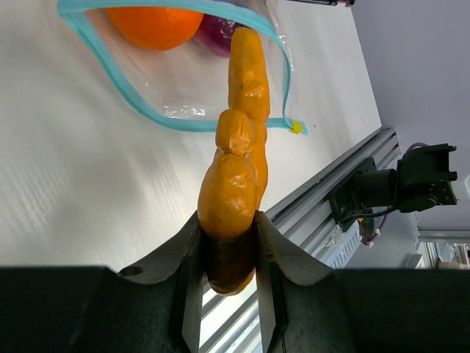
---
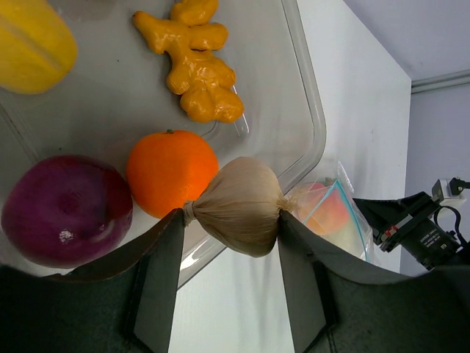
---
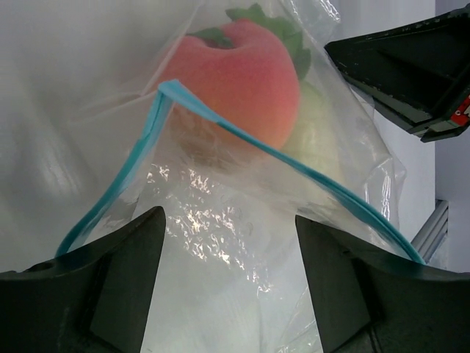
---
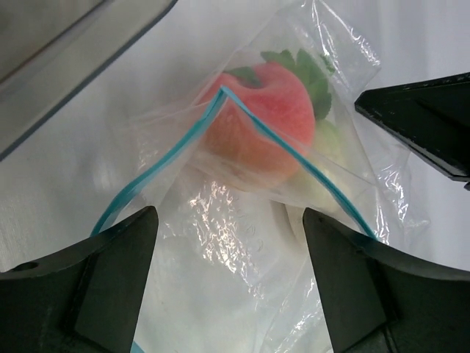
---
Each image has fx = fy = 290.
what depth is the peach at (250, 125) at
17.0 cm.

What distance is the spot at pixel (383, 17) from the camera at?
30.7 cm.

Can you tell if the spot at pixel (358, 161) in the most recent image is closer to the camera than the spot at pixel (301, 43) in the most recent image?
No.

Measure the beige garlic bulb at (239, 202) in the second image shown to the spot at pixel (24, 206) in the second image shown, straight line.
12.9 cm.

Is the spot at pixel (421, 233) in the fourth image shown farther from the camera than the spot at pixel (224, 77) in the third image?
Yes.

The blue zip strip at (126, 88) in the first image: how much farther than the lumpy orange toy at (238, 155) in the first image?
7.8 cm.

